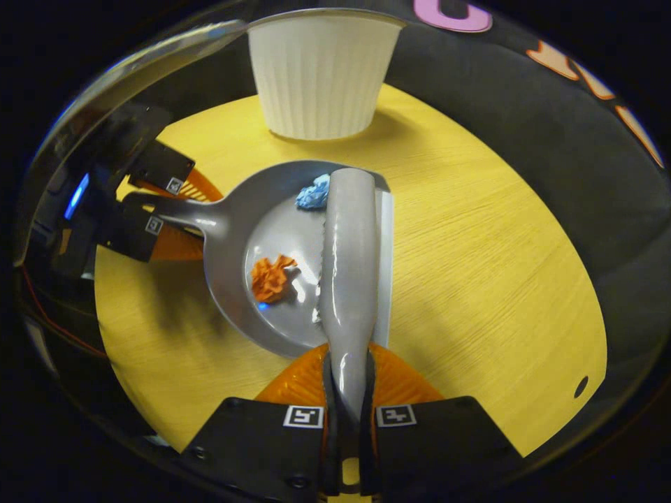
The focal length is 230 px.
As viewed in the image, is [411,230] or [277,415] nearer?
[277,415]

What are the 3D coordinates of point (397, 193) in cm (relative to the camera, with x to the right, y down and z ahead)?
(8.1, -8.9, 28.9)

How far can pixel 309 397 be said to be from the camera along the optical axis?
0.081 metres

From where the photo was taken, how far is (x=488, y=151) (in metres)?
0.352

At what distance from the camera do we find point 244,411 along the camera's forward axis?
6.2 centimetres

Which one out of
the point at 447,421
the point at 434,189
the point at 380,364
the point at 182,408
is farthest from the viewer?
the point at 434,189

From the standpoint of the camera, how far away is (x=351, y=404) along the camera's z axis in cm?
8.9

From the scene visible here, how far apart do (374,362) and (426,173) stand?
0.308m

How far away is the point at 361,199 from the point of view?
14.1cm

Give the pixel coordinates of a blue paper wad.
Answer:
(312, 194)

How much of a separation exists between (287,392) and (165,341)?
0.743 feet

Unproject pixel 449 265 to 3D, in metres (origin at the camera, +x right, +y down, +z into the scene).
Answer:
(0.130, 0.015, 0.240)

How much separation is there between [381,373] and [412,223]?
8.30 inches

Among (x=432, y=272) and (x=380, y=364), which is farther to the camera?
(x=432, y=272)

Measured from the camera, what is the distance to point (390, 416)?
0.198ft

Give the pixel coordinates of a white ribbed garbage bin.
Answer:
(318, 77)

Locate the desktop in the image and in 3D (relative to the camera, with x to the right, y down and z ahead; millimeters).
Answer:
(495,279), at (194, 34, 230)

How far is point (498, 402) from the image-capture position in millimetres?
157

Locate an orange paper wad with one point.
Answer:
(270, 277)

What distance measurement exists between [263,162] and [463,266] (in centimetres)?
32.3

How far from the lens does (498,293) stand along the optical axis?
0.221 meters

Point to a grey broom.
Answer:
(348, 244)
